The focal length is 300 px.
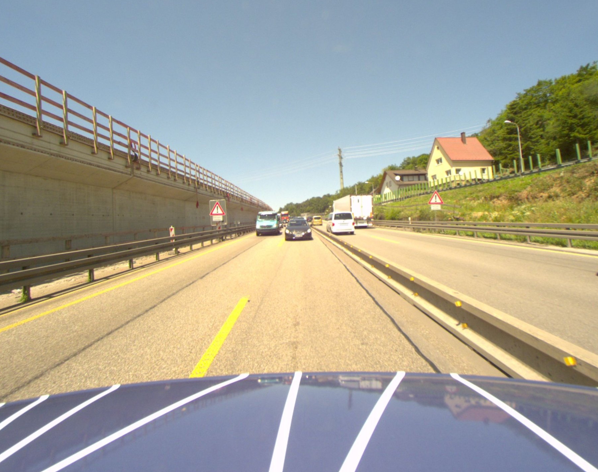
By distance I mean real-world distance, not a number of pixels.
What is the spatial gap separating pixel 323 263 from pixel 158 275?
17.9ft

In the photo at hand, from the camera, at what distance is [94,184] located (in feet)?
44.6

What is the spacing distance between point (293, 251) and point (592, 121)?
46782mm

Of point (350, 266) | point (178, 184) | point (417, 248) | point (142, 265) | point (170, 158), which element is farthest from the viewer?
point (178, 184)

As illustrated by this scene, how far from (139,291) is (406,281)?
6162 millimetres

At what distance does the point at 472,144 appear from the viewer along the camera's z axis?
54.4m

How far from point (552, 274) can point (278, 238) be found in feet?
60.0

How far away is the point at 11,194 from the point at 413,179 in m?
70.8

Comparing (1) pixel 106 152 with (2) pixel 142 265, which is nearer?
(2) pixel 142 265

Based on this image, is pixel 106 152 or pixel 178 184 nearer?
pixel 106 152

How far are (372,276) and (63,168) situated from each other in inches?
455

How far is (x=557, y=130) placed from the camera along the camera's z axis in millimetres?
41513

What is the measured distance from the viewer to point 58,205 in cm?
1181

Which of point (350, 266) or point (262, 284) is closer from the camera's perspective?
point (262, 284)

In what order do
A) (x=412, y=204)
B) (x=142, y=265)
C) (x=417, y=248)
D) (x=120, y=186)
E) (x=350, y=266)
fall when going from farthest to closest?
1. (x=412, y=204)
2. (x=120, y=186)
3. (x=417, y=248)
4. (x=142, y=265)
5. (x=350, y=266)

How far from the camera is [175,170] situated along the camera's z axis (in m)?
20.5

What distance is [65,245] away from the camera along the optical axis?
12.1 metres

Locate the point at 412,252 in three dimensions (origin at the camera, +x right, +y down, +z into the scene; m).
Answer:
(4.83, 0.70, 13.00)

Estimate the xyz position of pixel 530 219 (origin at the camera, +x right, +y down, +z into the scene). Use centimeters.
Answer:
(1304, -94, 1703)

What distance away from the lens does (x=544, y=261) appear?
9.56m

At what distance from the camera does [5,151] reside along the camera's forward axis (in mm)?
8643

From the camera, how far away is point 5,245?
9.65 metres

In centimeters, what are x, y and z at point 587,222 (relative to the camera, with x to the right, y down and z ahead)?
(1330, -66, 1398)
